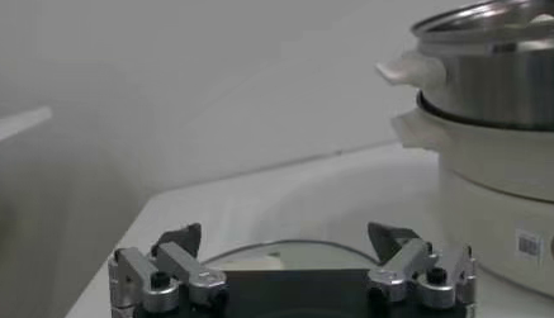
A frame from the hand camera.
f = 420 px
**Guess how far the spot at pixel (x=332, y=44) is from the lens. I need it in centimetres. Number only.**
69.2

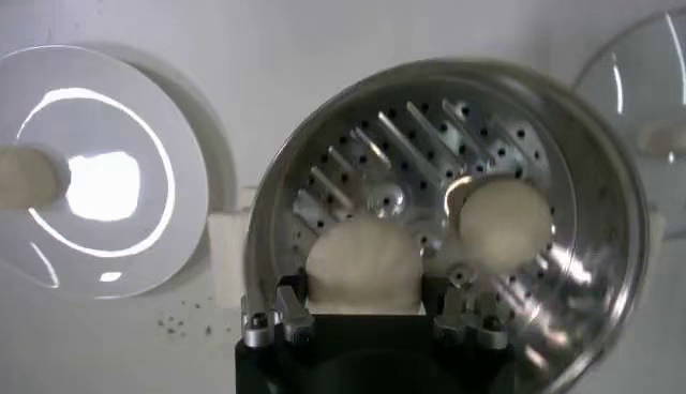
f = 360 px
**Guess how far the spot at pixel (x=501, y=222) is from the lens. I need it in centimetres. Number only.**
28.8

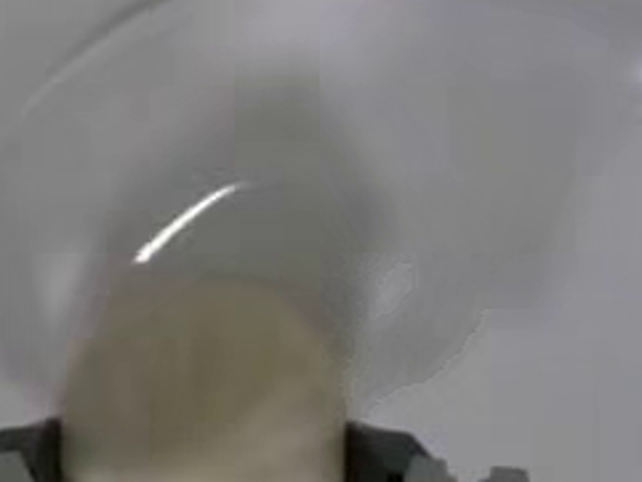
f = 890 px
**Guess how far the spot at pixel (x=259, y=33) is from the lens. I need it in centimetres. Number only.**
23.6

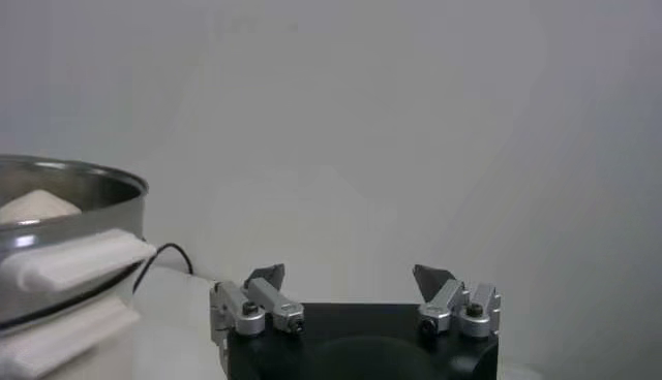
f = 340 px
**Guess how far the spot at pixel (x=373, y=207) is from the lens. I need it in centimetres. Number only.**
52.9

